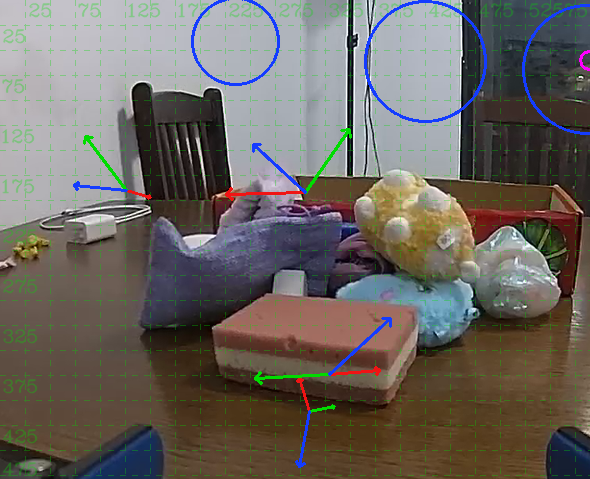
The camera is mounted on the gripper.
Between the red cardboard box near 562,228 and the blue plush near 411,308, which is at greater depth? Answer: the red cardboard box
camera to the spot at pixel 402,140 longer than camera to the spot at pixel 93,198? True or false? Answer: true
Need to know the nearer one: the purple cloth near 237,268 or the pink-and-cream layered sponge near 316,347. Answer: the pink-and-cream layered sponge
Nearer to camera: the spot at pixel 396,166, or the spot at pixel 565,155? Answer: the spot at pixel 565,155
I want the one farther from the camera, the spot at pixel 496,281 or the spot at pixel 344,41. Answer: the spot at pixel 344,41
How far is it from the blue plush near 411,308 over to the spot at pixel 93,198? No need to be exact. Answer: about 90 centimetres
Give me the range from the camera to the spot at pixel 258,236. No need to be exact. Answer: about 37 centimetres
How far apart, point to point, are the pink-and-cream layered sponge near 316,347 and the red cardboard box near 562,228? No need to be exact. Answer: about 26 centimetres
